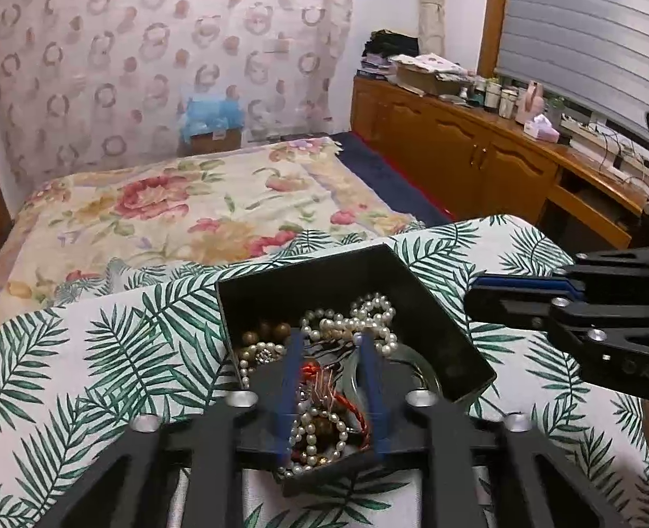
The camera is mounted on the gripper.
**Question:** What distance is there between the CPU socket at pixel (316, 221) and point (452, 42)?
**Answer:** Not found

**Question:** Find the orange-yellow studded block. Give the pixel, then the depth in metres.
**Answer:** Not in this picture

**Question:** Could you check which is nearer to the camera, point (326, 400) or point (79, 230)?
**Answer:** Point (326, 400)

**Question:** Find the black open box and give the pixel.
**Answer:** (442, 320)

